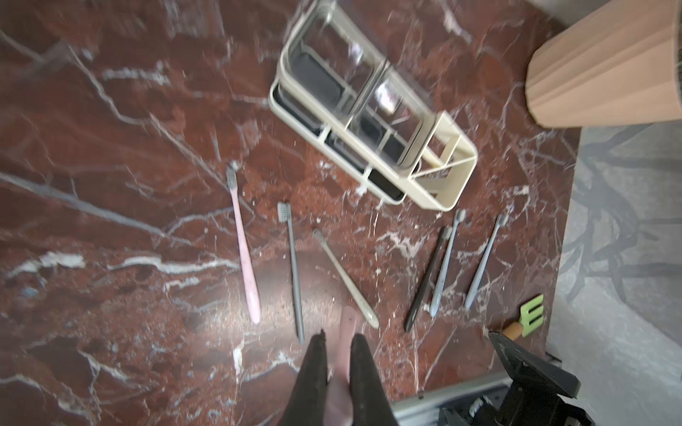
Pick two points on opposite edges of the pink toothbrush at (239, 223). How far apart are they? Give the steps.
Real size ≈ 18.6 cm
Opposite edges: (231, 168), (256, 324)
Size in the image = sqrt((256 - 231)^2 + (324 - 168)^2) = 158 px
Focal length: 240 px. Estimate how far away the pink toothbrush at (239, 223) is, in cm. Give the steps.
Depth = focal length * real size / size in the image = 240 * 18.6 / 158 = 28.3 cm
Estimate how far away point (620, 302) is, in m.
0.540
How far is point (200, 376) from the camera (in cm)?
29.3
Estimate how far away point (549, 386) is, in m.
0.242
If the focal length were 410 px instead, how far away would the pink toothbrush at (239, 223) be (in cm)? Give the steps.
Depth = focal length * real size / size in the image = 410 * 18.6 / 158 = 48.3 cm
